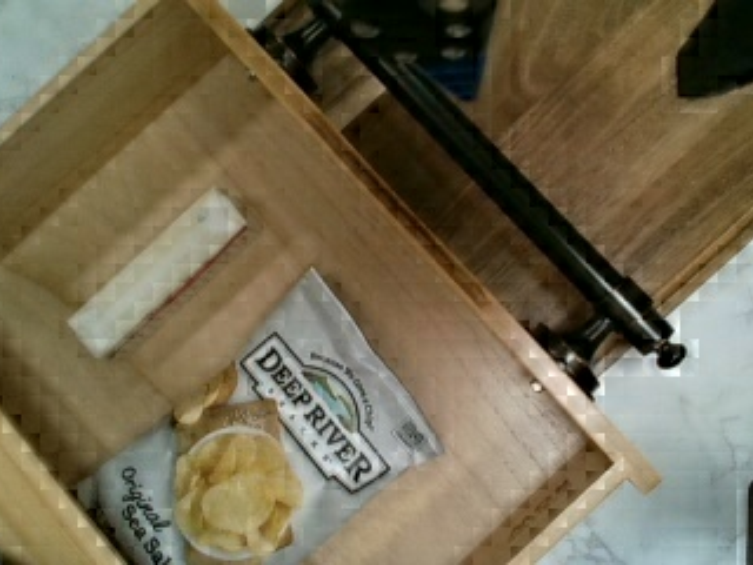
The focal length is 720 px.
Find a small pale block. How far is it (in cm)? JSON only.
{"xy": [156, 276], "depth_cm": 41.6}
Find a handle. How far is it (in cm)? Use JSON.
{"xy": [516, 196], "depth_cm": 38.3}
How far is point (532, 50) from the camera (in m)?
0.460
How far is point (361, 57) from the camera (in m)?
0.399
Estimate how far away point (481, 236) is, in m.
0.450
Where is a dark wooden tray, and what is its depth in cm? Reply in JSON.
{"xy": [690, 177], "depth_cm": 44.4}
